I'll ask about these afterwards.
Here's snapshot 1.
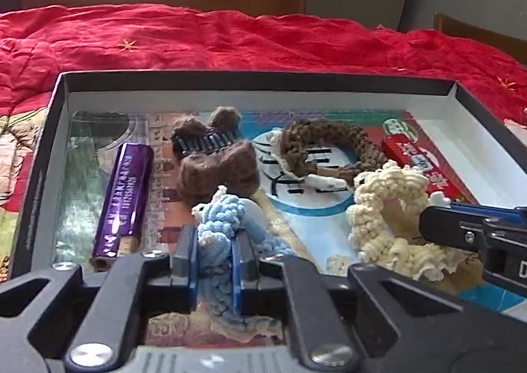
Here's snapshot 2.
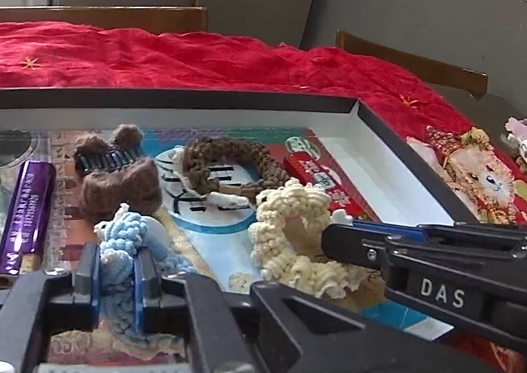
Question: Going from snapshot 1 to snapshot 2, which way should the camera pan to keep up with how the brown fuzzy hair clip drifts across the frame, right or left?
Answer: left

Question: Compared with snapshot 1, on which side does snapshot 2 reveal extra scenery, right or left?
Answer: right

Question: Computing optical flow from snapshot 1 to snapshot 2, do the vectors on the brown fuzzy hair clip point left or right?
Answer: left

